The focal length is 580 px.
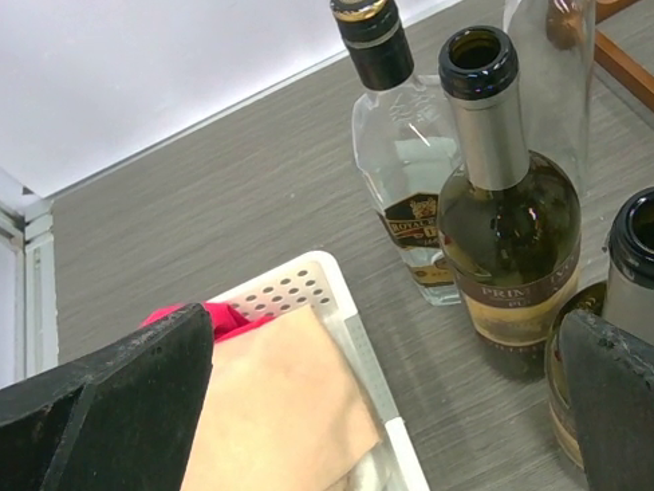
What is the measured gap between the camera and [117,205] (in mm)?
677

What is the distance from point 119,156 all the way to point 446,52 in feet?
1.942

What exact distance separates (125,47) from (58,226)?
219 millimetres

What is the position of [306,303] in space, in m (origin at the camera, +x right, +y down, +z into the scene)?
(-0.015, 0.046, 0.467)

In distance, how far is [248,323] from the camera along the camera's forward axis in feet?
1.517

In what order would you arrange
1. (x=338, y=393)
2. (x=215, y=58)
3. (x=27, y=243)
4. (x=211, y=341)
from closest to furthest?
(x=211, y=341)
(x=338, y=393)
(x=215, y=58)
(x=27, y=243)

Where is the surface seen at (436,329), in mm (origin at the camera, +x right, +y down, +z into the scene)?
(89, 68, 464)

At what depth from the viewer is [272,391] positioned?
392 mm

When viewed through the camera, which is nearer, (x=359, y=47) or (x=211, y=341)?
(x=211, y=341)

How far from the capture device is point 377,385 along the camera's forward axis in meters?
0.372

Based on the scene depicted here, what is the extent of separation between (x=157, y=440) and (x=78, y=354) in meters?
0.515

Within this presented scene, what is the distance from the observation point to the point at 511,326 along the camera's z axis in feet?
1.043

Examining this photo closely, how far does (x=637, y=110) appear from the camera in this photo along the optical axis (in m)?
0.497

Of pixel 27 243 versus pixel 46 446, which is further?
pixel 27 243

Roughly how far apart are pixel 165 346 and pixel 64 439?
3.7cm

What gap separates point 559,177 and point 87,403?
0.238 m

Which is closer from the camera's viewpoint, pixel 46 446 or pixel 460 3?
pixel 46 446

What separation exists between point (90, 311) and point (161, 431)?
53.1cm

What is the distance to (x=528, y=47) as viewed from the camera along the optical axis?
0.350 meters

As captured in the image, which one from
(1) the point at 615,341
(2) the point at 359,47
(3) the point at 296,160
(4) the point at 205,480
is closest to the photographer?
(1) the point at 615,341

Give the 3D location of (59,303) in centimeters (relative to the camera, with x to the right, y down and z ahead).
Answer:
(-27.4, 6.1, 63.1)

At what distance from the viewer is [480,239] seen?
26.9 centimetres

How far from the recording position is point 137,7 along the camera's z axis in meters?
0.595
